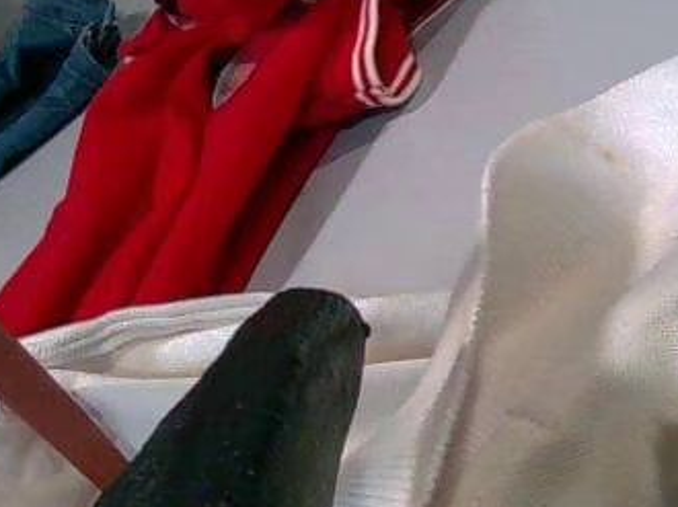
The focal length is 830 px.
Operator: Depth to the white shirt at pixel (x=631, y=267), please. Use m.
Robot: 0.134 meters.
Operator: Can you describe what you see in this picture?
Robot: A dark gripper finger and a reddish-brown bar are in front of white fabric, with a red garment with white-striped trim and some blue denim lying on a pale grey surface behind.
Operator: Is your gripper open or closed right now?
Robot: I can't tell, because the view doesn't clearly show both fingers and the gap between them.
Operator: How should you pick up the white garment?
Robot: Pinch a raised fold of the fabric and lift it slowly so it doesn't snag or slip.
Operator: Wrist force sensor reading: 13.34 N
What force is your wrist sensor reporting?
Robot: 13.34 N
